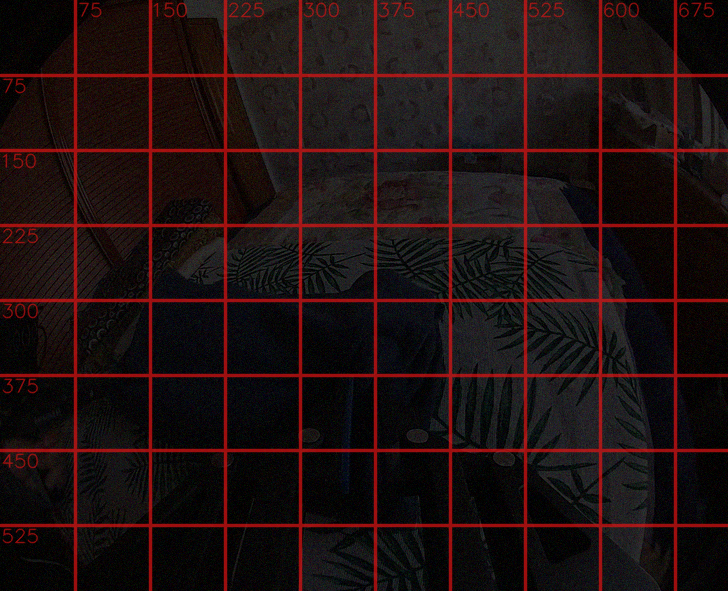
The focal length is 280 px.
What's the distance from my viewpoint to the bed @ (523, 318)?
18.3 cm
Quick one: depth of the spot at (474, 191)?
96.7 cm
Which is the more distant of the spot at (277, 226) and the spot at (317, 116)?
the spot at (317, 116)
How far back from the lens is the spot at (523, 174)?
138.3 cm
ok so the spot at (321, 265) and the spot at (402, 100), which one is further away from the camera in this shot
the spot at (402, 100)
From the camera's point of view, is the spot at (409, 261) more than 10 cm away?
yes
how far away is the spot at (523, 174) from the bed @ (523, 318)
172.4 cm
